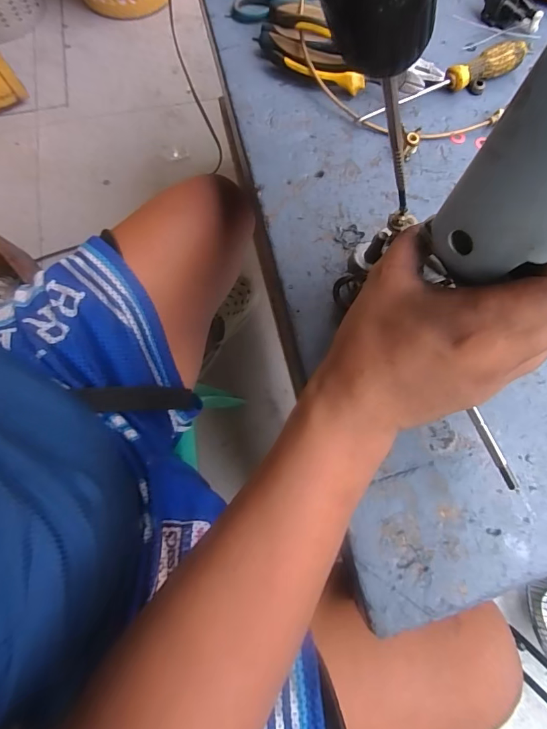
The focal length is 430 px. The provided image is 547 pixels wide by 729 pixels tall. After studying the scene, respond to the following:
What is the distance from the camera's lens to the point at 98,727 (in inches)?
9.70

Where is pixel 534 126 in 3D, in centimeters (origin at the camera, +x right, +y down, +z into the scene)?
(10.2, -9.3, 14.4)

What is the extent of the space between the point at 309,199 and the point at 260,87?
0.157 meters

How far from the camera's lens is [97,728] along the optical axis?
0.246m

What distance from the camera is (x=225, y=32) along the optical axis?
0.456 metres

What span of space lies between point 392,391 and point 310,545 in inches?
3.53

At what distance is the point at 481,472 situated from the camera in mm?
321

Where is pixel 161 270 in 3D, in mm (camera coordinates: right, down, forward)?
(-123, -111, 504)

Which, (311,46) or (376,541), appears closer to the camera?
(376,541)

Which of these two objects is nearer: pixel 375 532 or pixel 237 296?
pixel 375 532

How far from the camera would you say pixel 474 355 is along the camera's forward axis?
0.200 m

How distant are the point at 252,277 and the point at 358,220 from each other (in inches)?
26.63

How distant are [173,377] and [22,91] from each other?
4.208 feet

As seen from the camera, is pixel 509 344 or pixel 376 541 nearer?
pixel 509 344

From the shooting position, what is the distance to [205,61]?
1303 mm

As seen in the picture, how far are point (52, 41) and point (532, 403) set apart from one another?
1.812 metres

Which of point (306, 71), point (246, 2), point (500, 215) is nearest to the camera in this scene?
point (500, 215)

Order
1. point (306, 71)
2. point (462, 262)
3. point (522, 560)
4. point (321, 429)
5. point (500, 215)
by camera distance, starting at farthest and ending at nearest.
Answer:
point (306, 71)
point (522, 560)
point (321, 429)
point (462, 262)
point (500, 215)

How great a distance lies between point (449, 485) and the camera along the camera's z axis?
0.320m

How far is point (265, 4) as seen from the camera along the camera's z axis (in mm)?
458

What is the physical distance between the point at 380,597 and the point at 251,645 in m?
0.107

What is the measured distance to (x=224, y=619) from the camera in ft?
0.795

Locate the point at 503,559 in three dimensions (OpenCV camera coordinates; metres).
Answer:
(0.161, 0.132, 0.306)
